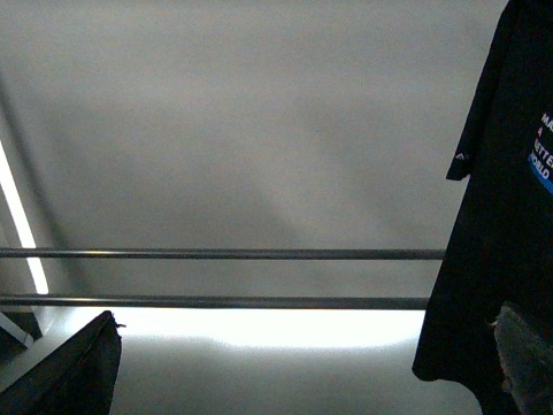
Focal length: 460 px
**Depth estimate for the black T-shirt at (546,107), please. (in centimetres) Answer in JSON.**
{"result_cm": 58.3}

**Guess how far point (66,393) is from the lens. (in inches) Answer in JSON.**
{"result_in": 3.0}

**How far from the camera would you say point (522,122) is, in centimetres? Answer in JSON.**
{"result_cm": 61.5}

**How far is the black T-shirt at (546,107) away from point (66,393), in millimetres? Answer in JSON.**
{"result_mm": 649}

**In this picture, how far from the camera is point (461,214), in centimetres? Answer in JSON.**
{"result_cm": 72.3}

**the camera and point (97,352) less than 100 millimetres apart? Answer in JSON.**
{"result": true}

